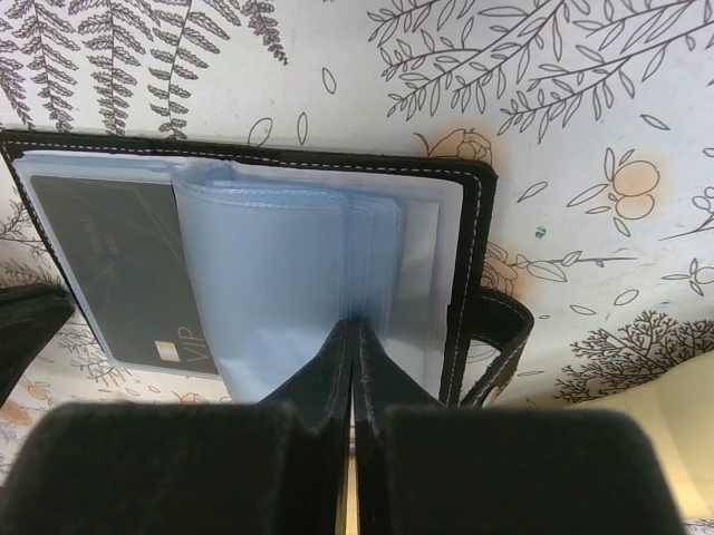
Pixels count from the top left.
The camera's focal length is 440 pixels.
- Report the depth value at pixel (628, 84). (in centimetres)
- 9.7 cm.
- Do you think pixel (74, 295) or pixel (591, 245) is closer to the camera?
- Pixel (591, 245).
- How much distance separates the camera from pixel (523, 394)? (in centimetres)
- 15.9 cm.
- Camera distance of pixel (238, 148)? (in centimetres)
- 12.7 cm.
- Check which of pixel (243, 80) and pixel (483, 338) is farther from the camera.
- Pixel (483, 338).
